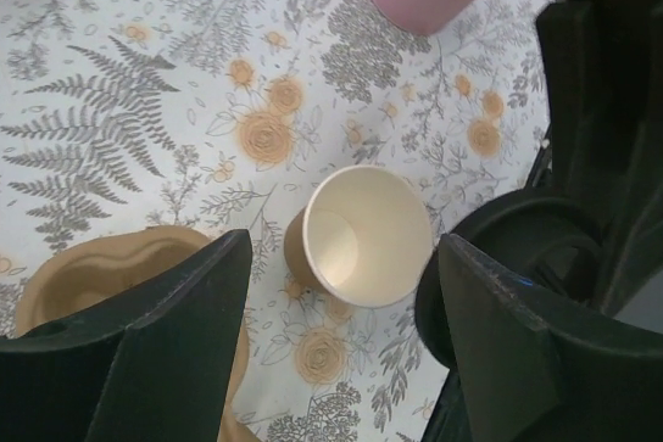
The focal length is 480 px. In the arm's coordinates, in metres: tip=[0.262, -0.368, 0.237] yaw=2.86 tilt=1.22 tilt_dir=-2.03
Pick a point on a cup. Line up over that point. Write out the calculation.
Cup: at (358, 245)
Spot straight below the gripper: (217, 293)
Gap right in the picture ≈ 0.106 m
Gap up in the picture ≈ 0.042 m
Picture right, in the arm's axes = (cos(yaw), sin(yaw)) = (cos(2.86), sin(2.86)) = (-0.961, 0.278)
Picture up, in the arm's axes = (-sin(yaw), cos(yaw)) = (-0.278, -0.961)
Move = gap right × picture right + gap up × picture up = 0.106 × (-0.961, 0.278) + 0.042 × (-0.278, -0.961) = (-0.114, -0.011) m
New position = tip + move = (0.262, -0.368) + (-0.114, -0.011) = (0.148, -0.379) m
Distance to move = √((-0.114)² + (-0.011)²) = 0.115 m
Lined up to begin with (within 0.02 m)? 0.115 ≥ 0.02, so no
